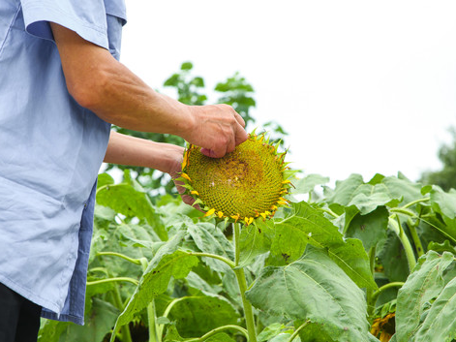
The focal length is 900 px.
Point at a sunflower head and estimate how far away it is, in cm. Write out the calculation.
Location: (238, 180)
Endpoints: (177, 179), (288, 180)
Apparent span = sqrt((288 - 177)^2 + (180 - 179)^2) = 111 px
Real span: about 22.0 cm
Depth = focal length * real span / apparent span = 900 * 22.0 / 111 = 178.4 cm
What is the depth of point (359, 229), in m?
2.20
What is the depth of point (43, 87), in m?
1.63
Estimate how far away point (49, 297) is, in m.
1.60
